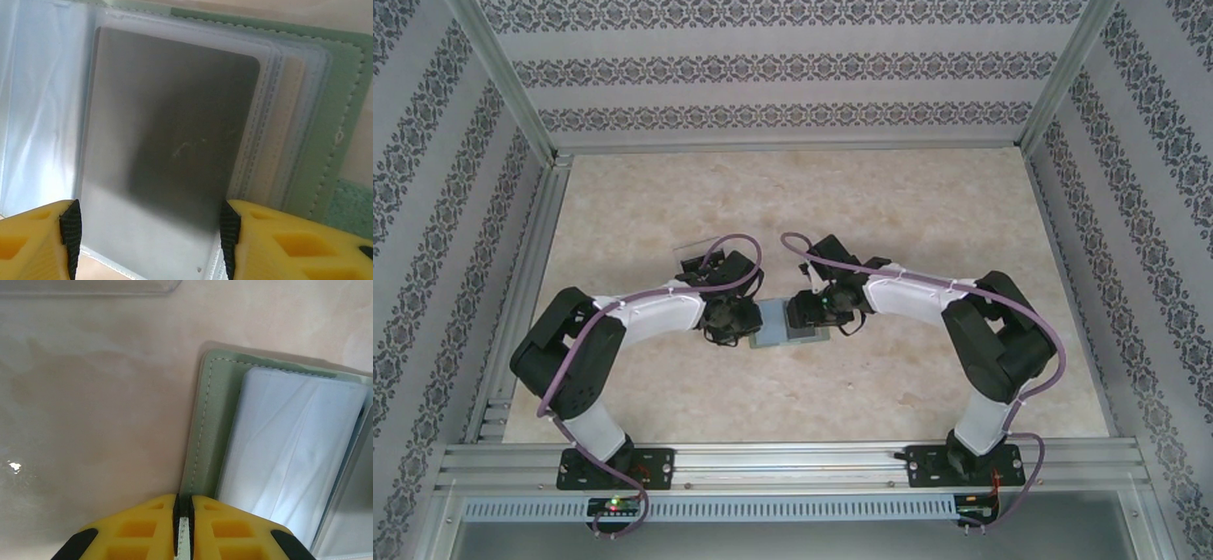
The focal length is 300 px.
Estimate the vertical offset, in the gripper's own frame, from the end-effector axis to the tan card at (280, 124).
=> Nudge it 2.8 centimeters up.
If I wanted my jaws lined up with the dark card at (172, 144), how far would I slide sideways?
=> Just about 0.7 centimeters right.
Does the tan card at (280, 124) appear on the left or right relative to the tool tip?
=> For the tan card at (280, 124), it's right.
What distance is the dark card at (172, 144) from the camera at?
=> Looks like 10.0 centimeters.
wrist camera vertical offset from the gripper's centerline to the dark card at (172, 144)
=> Should be 1.6 centimeters up.
